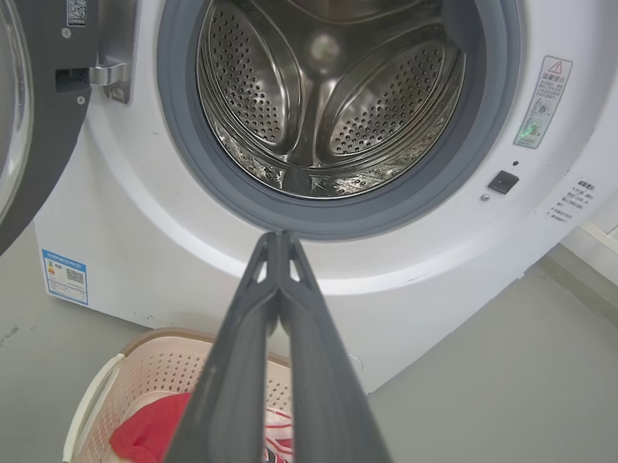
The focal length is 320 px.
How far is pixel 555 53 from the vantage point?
27.8cm

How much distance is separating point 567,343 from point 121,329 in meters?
1.352

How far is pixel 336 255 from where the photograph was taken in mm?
433

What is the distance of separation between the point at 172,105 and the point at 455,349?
0.879 m

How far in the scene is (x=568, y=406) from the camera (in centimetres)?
87.6

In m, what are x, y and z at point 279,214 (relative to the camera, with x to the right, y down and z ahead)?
(-0.039, -0.022, 0.401)

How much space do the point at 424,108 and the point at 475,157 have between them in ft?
1.365

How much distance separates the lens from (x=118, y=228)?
39.7 centimetres

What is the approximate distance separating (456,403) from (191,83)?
0.813m

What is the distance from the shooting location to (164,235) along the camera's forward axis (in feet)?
1.313

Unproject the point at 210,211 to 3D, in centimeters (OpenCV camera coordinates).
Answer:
(-12.7, -2.5, 40.0)

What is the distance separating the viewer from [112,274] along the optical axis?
0.453m

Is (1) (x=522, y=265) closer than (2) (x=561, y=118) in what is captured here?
No

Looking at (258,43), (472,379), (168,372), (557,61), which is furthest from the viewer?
(472,379)

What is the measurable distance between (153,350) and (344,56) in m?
0.622

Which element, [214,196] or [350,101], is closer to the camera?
[214,196]

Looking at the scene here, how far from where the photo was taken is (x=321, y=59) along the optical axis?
629mm

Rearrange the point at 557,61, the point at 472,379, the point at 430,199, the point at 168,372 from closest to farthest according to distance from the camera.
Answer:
1. the point at 557,61
2. the point at 430,199
3. the point at 168,372
4. the point at 472,379

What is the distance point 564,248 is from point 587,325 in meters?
0.453

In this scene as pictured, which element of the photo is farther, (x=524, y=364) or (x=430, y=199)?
(x=524, y=364)

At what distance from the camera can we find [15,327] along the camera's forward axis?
0.465 meters

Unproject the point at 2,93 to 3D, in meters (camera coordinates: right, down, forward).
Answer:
(-0.168, -0.076, 0.154)

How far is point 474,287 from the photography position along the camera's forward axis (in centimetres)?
42.4
